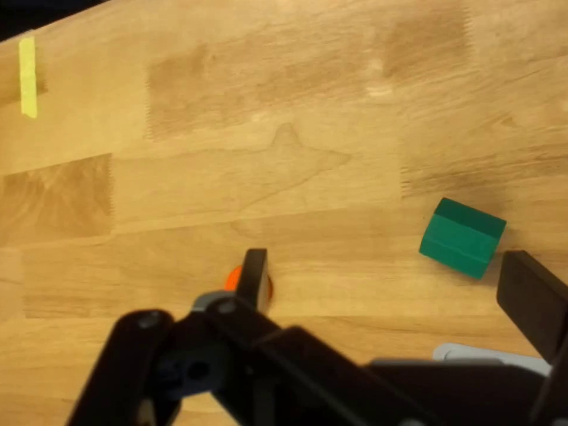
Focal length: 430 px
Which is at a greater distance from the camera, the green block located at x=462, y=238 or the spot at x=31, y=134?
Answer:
The spot at x=31, y=134, it's more distant.
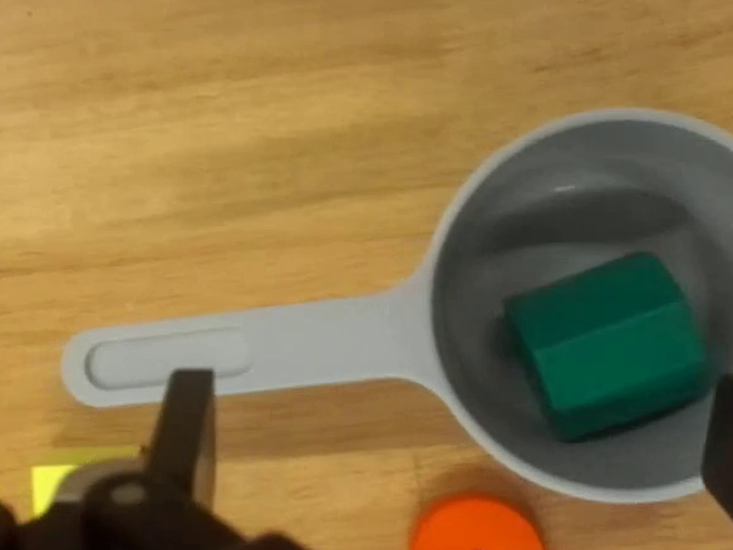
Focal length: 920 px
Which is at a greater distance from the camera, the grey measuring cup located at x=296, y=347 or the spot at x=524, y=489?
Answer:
The spot at x=524, y=489, it's more distant.
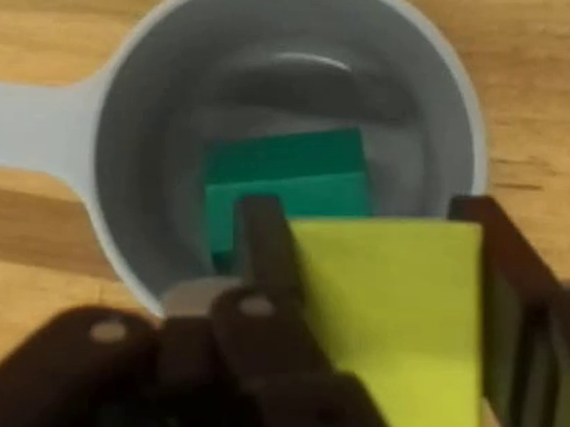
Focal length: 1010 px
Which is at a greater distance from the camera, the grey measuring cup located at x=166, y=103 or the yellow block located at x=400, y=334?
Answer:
The grey measuring cup, it's more distant.
